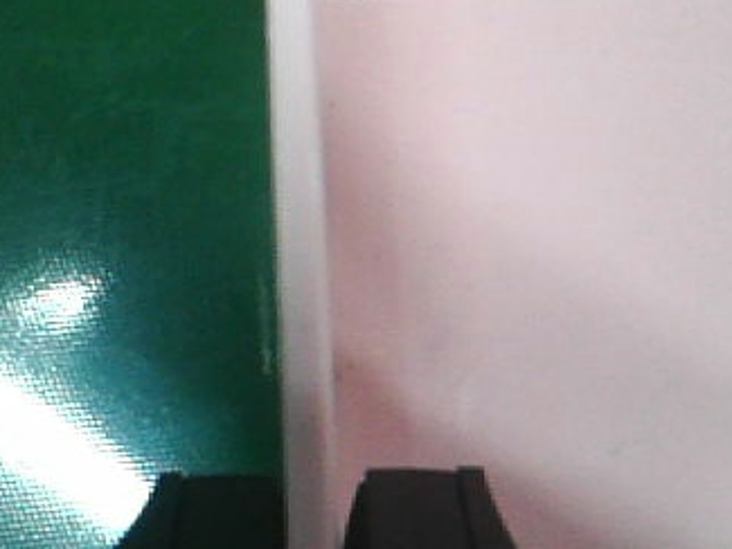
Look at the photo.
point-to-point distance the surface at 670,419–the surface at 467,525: 12 cm
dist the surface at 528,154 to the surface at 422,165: 2 cm
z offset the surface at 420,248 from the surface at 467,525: 11 cm
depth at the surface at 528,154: 21 cm
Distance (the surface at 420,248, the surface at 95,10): 8 cm
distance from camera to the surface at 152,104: 21 cm
